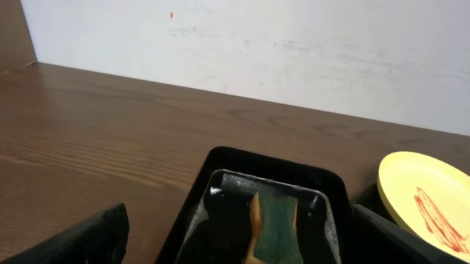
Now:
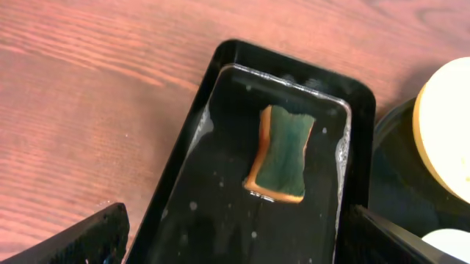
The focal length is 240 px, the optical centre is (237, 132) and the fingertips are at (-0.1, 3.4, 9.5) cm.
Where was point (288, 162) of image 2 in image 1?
[282, 236]
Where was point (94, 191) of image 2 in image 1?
out of view
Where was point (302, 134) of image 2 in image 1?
[289, 211]
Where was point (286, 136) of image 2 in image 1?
[275, 214]
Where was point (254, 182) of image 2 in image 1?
[252, 255]
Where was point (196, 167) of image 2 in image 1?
[193, 252]
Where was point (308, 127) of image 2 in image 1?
[293, 206]
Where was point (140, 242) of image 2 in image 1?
out of view
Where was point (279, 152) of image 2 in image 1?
[271, 227]
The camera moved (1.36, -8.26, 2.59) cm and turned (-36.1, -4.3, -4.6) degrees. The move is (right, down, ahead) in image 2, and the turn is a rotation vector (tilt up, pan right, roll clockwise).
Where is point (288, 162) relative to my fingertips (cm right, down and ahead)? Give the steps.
Match in image 1: (282, 236)
Lens distortion: small
Corrected for the turn = (282, 236) rotated by (36.1, 4.3, 4.6) degrees = (296, 82)
Disparity in y = 82 - 162 = -80 px
Pixels from centre = 82 - 132 = -50 px
Depth = (focal length * move down - pixels from centre * move ahead) / disparity = (240 * (-8.26) - (-50) * 2.59) / (-80) = (-1982.4 - (-129.5)) / (-80) = -1852.9 / (-80) = 23.2 cm
Right of the camera = (x - centre x) * depth / focal length = (288 - 237) * 23.2 / 240 = 4.9 cm
Down from the camera = (y - centre y) * depth / focal length = (162 - 132) * 23.2 / 240 = 2.9 cm
From the fingertips = (right, down, depth) - fingertips = (4.9, 2.9, 23.2) - (-0.1, 3.4, 9.5) = (5.0, -0.5, 13.7) cm
Between the fingers? no
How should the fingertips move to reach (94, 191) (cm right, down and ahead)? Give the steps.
Match in image 1: out of view, so can't triangulate
Depth by eye: about 22.6 cm
Right of the camera: about -13.6 cm
Down from the camera: about 5.7 cm
From the fingertips = (right, down, depth) - fingertips = (-13.6, 5.7, 22.6) - (-0.1, 3.4, 9.5) = (-13.5, 2.3, 13.1) cm
Between the fingers? no
